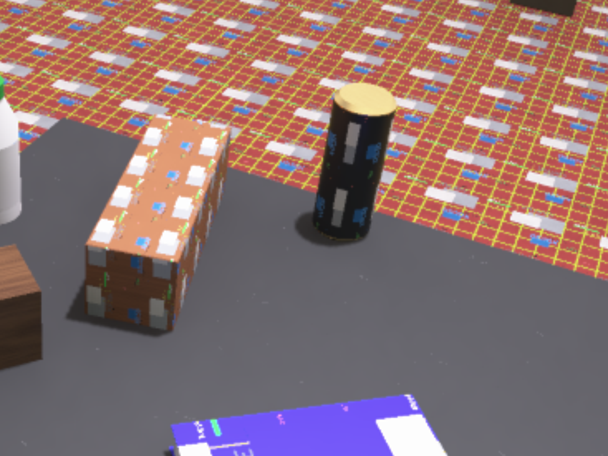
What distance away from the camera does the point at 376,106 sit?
0.867 metres

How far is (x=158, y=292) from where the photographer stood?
0.782 meters

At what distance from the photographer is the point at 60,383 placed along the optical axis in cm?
73.6

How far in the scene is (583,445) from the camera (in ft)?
2.509

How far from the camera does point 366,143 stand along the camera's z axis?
878mm
